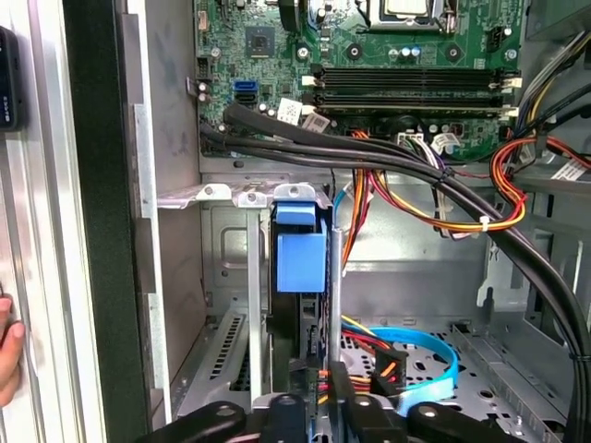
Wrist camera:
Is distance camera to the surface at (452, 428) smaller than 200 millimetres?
yes
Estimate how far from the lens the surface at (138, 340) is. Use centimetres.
about 14.9 centimetres
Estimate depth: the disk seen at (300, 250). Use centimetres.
about 15.8 centimetres
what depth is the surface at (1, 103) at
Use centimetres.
about 28.8 centimetres
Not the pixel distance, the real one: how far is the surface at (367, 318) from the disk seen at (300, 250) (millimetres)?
about 196 millimetres
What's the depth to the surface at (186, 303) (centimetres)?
about 26.0 centimetres
